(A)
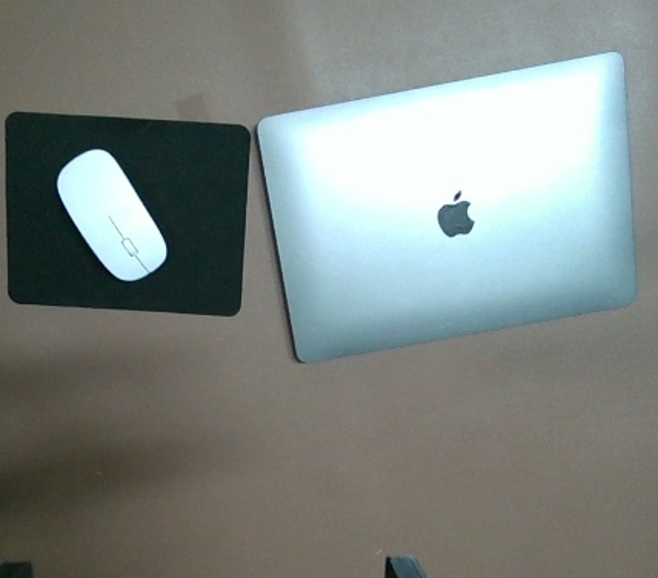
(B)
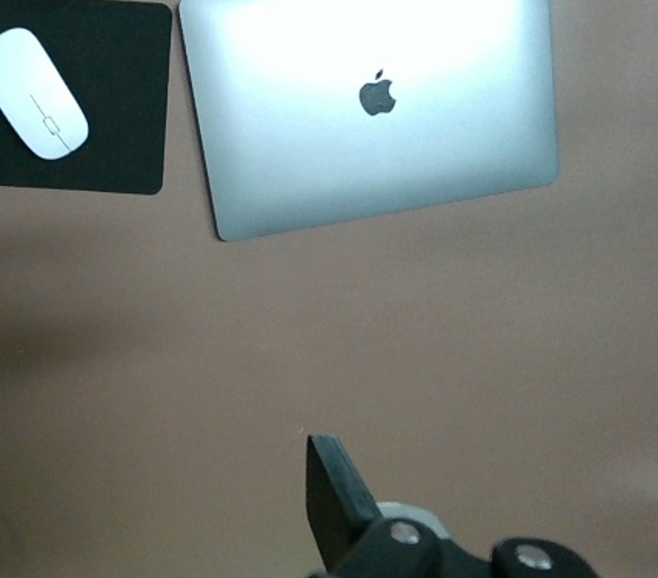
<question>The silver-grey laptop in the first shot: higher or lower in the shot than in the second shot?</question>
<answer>lower</answer>
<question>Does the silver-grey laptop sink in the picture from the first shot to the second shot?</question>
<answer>no</answer>
